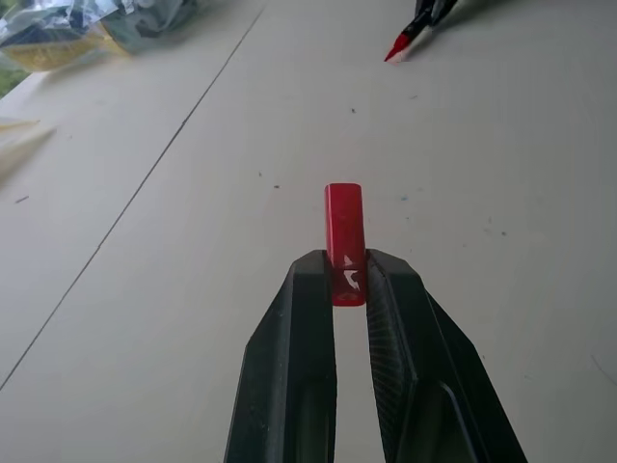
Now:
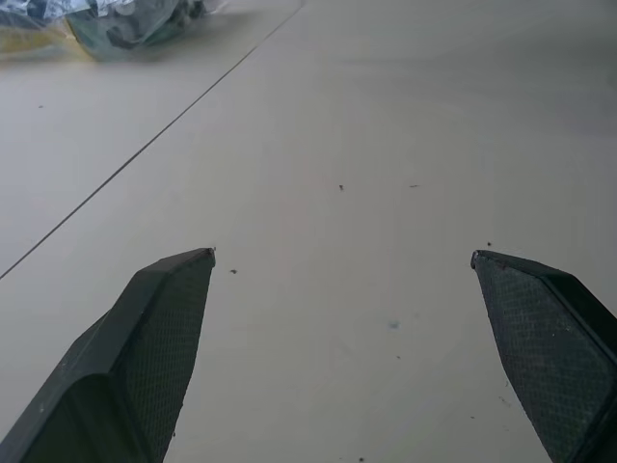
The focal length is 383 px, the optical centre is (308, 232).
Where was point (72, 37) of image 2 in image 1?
[109, 37]
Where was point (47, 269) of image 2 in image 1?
[141, 215]
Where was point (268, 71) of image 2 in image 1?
[277, 29]
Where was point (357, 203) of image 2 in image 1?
[366, 120]
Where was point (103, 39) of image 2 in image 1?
[133, 33]
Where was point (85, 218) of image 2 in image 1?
[157, 176]
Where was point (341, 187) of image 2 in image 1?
[352, 111]
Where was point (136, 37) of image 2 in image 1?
[160, 24]
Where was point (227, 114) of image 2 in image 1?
[249, 74]
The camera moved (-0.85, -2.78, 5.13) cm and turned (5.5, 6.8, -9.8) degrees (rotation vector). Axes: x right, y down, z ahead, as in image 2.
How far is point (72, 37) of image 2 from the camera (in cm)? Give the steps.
In image 1: (109, 37)
Lens distortion: small
Without the rotation = (109, 37) rotated by (-5.5, -6.8, 9.8) degrees = (94, 36)
Parallax in x = 94 - 72 = 22 px
Pixels from centre = 94 - 308 = -214 px
Depth = (focal length * move right - pixels from centre * move ahead) / parallax = (383 * (-0.85) - (-214) * 5.13) / 22 = (-325.55 - (-1097.82)) / 22 = 772.27 / 22 = 35.1 cm
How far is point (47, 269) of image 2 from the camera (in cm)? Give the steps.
In image 1: (141, 215)
Lens distortion: small
Without the rotation = (141, 215) rotated by (-5.5, -6.8, 9.8) degrees = (87, 218)
Parallax in y = 218 - 269 = -51 px
Pixels from centre = 218 - 232 = -14 px
Depth = (focal length * move down - pixels from centre * move ahead) / parallax = (383 * (-2.78) - (-14) * 5.13) / (-51) = (-1064.74 - (-71.82)) / (-51) = -992.92 / (-51) = 19.5 cm
